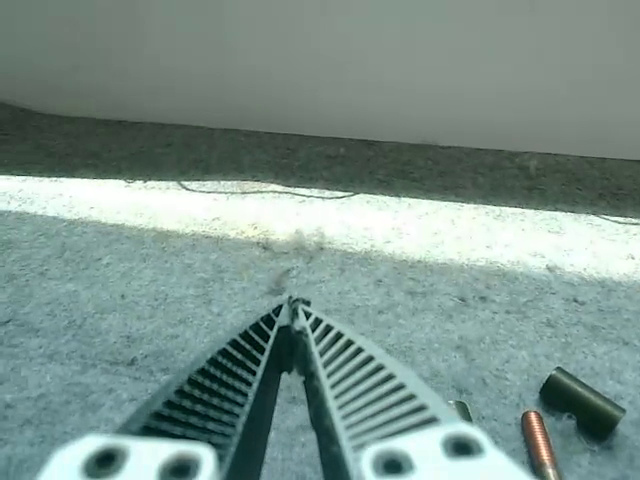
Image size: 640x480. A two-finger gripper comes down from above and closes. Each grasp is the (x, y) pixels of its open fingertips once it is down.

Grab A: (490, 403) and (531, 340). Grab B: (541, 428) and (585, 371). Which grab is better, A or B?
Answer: B

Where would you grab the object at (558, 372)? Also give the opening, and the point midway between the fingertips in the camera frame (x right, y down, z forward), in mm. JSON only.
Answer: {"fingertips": [[559, 430], [594, 386]], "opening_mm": 37, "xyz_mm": [129, 84, 227]}

